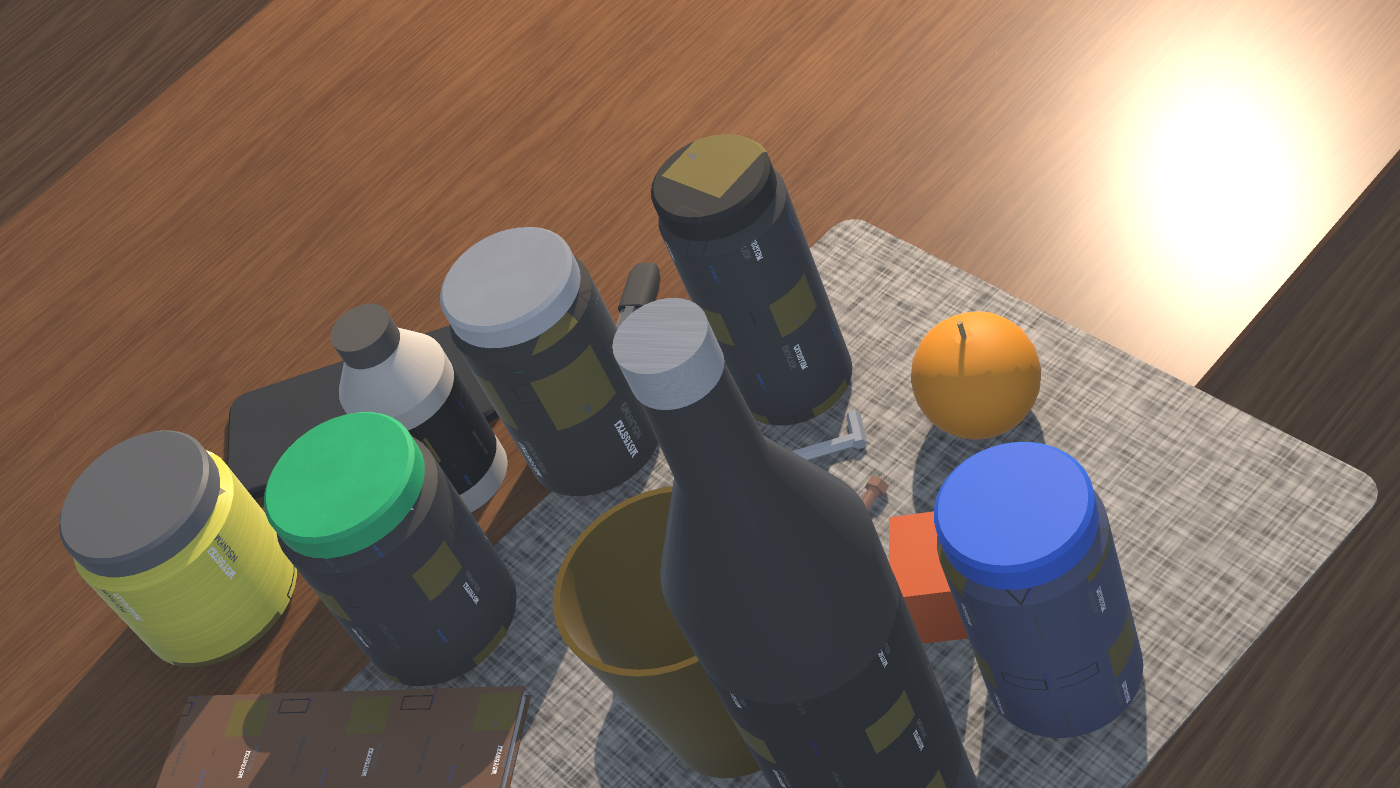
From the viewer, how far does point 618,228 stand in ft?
3.51

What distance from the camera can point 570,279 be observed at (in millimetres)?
863

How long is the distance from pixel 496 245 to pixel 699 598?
12.12 inches

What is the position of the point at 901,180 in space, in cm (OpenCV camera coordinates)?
(10.8, -11.5, 102.5)

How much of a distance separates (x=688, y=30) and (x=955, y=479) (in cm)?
52.0

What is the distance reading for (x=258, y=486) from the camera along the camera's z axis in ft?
3.33

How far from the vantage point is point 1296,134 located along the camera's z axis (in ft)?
3.15

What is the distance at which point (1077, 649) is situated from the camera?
730mm

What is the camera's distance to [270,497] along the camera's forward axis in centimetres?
83.9

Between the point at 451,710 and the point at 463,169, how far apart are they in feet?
1.28

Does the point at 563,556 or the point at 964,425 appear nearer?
the point at 964,425

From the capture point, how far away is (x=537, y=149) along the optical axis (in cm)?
113.8

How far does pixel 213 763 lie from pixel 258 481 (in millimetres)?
173

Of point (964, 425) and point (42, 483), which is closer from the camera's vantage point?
point (964, 425)

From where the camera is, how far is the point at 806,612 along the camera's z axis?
623mm

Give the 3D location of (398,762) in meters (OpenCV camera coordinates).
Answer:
(-0.137, 0.168, 0.866)

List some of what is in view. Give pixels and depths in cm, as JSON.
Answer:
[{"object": "jar", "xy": [390, 548], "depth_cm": 82.4}]

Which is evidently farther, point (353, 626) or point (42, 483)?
point (42, 483)
